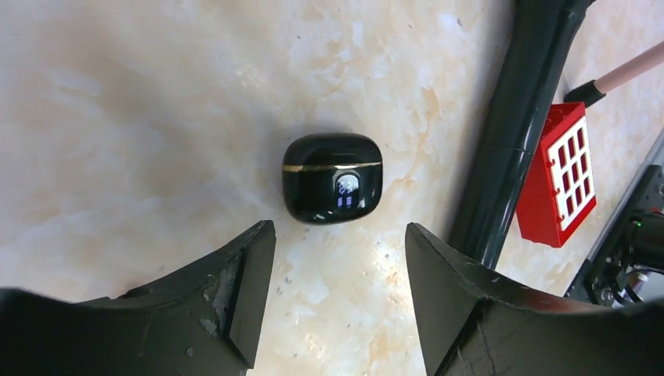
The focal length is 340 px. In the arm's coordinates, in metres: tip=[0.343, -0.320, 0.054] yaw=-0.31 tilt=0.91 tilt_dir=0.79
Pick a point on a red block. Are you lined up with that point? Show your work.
Red block: at (557, 204)
Where the gripper would land if it went straight down: (321, 225)
Gap right in the picture ≈ 0.198 m
Gap up in the picture ≈ -0.001 m
Picture right, in the arm's axes = (cos(yaw), sin(yaw)) = (cos(-0.31), sin(-0.31)) = (0.952, -0.305)
Picture up, in the arm's axes = (-sin(yaw), cos(yaw)) = (0.305, 0.952)
Move = gap right × picture right + gap up × picture up = 0.198 × (0.952, -0.305) + (-0.001) × (0.305, 0.952) = (0.188, -0.061) m
Goal = tip + move = (0.343, -0.320) + (0.188, -0.061) = (0.531, -0.381) m
Distance to move = √(0.188² + (-0.061)²) = 0.198 m
Lined up (within 0.02 m)? 0.198 ≥ 0.02, so no
